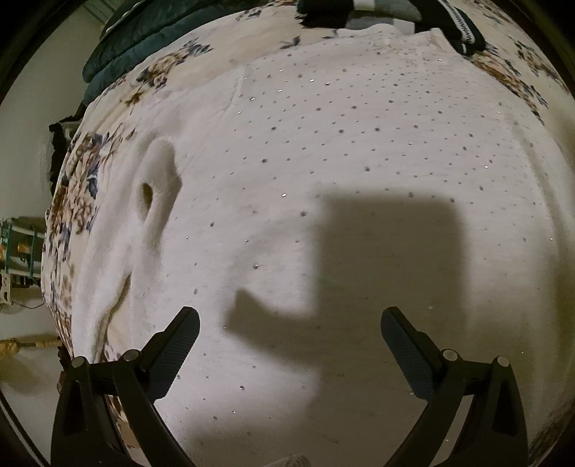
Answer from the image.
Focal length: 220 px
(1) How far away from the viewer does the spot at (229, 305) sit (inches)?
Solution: 5.8
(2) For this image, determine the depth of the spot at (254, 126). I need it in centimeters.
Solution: 17.0
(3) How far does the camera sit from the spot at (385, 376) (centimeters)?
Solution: 11.5
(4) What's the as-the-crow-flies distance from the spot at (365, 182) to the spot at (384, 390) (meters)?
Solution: 0.144
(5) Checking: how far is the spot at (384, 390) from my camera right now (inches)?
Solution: 4.5
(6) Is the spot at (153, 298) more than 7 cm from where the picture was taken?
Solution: yes
